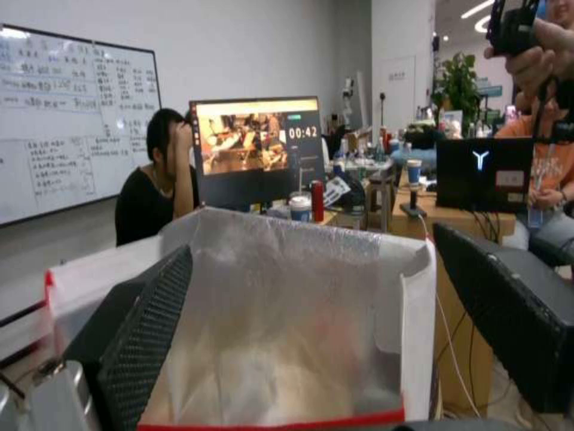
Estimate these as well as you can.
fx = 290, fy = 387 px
Relative to the camera, pixel column 353, row 372 sits at a depth of 0.34 m.
The range from the camera to pixel column 371, row 17 is 5.19 m.
Relative to the camera, pixel column 341, row 30 sits at a depth of 5.45 m.
